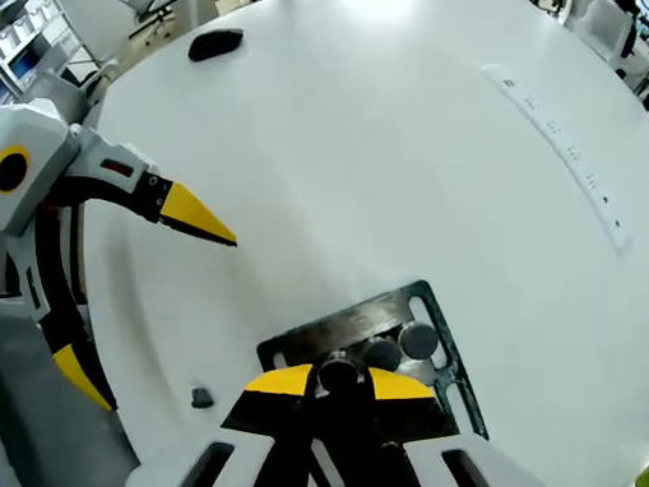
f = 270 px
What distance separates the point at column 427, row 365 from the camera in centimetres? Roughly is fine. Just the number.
14

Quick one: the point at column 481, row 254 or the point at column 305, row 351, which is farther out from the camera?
point at column 481, row 254

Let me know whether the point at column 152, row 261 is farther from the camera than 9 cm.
yes

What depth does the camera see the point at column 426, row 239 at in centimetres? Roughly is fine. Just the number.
20

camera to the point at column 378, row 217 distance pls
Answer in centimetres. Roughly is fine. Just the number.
21

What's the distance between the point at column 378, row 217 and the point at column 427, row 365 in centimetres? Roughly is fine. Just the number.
12

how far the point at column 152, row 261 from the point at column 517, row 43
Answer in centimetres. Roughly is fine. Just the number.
64

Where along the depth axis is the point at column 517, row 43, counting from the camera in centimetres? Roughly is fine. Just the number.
29

